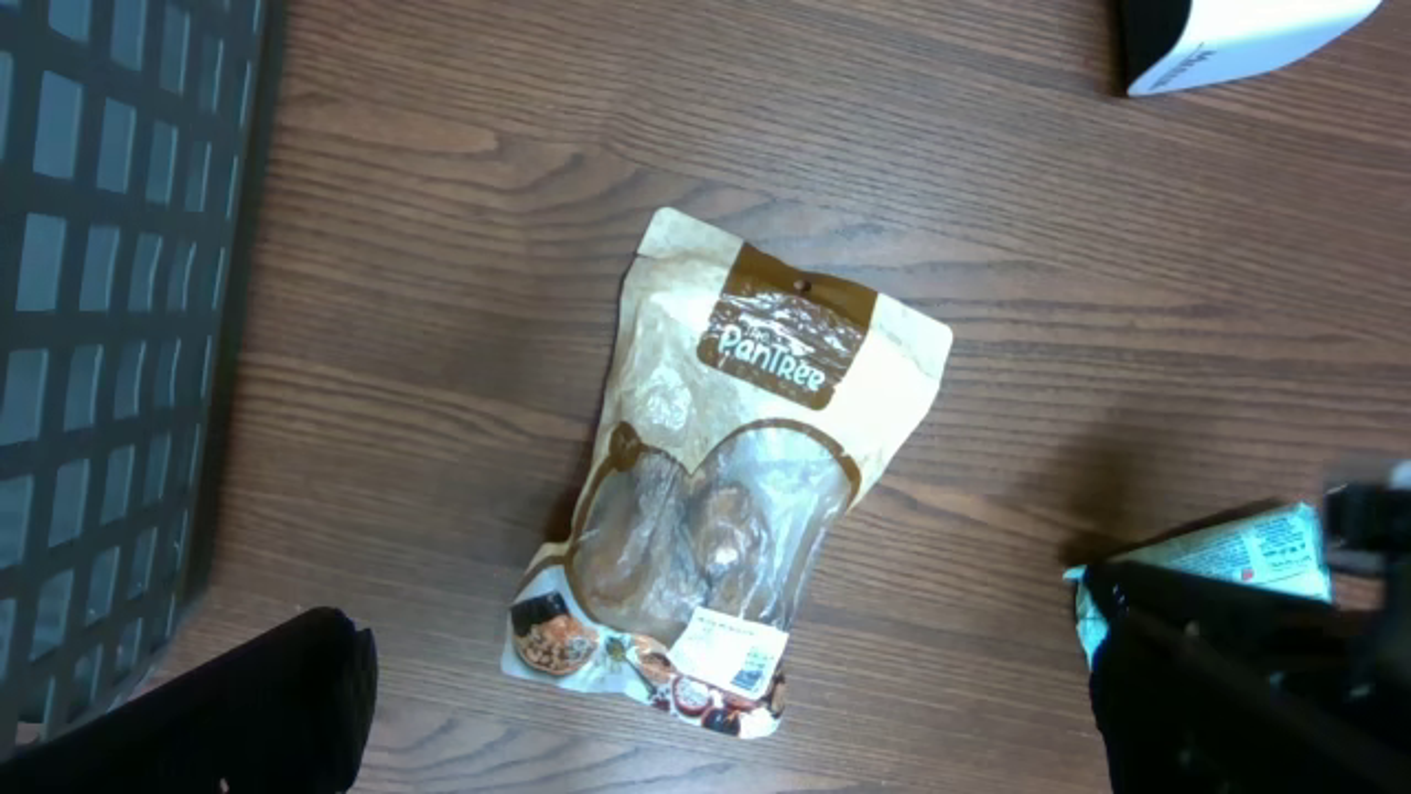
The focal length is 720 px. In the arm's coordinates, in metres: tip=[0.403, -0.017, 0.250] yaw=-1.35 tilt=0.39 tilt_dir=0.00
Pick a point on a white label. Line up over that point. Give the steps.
White label: pixel (728, 651)
Where the gripper would land: (660, 433)
Error right in the picture ≈ 0.032 m
Error up in the picture ≈ -0.100 m
Picture right, in the arm's axes = (cos(yaw), sin(yaw)) = (cos(-1.35), sin(-1.35)) = (0.219, -0.976)
Picture up, in the arm's axes = (-sin(yaw), cos(yaw)) = (0.976, 0.219)
Move = error right × picture right + error up × picture up = 0.032 × (0.219, -0.976) + (-0.100) × (0.976, 0.219) = (-0.091, -0.053) m
New position = tip + move = (0.403, -0.017) + (-0.091, -0.053) = (0.312, -0.070) m
Length of the move = √((-0.091)² + (-0.053)²) = 0.105 m
Lined up to begin with (within 0.02 m)? 0.105 ≥ 0.02, so no
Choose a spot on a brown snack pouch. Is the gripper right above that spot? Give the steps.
Brown snack pouch: pixel (777, 365)
Where the gripper would land: (660, 433)
Error right in the picture ≈ 0.054 m
Error up in the picture ≈ 0.031 m
Picture right, in the arm's axes = (cos(yaw), sin(yaw)) = (cos(-1.35), sin(-1.35)) = (0.219, -0.976)
Picture up, in the arm's axes = (-sin(yaw), cos(yaw)) = (0.976, 0.219)
Move = error right × picture right + error up × picture up = 0.054 × (0.219, -0.976) + 0.031 × (0.976, 0.219) = (0.042, -0.046) m
New position = tip + move = (0.403, -0.017) + (0.042, -0.046) = (0.445, -0.063) m
Length of the move = √(0.042² + (-0.046)²) = 0.062 m
Lined up (within 0.02 m)? 0.062 ≥ 0.02, so no
